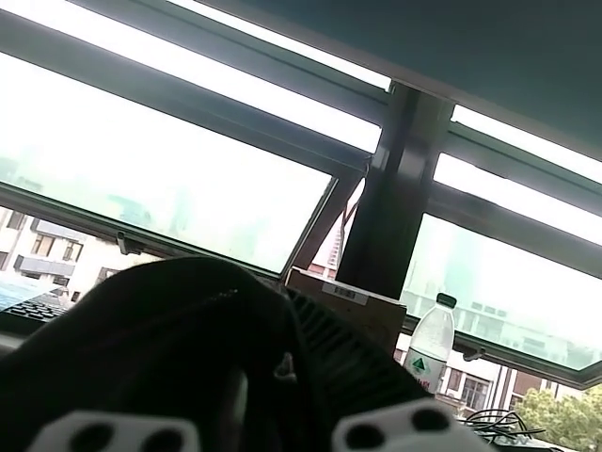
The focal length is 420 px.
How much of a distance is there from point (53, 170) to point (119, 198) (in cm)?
12.1

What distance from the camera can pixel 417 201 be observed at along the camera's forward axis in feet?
2.043

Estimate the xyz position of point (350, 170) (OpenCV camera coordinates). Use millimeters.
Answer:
(53, -82, 629)

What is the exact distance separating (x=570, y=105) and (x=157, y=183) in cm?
62.8

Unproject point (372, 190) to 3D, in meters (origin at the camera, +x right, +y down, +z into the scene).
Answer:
(0.085, -0.052, 0.615)

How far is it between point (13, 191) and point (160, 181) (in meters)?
0.272

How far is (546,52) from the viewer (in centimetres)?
38.7

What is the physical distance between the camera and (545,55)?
38.9 centimetres

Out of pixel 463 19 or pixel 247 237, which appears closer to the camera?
pixel 463 19

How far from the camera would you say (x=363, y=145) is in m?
0.616

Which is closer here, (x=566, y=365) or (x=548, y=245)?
(x=548, y=245)

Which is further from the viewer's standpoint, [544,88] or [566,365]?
[566,365]

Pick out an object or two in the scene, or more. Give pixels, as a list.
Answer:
- white bracket (390,434)

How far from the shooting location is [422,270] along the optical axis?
80.0 centimetres

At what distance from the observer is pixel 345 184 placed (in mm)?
647

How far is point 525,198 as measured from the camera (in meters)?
0.654

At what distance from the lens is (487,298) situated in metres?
0.838

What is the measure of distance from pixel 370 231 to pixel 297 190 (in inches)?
6.55
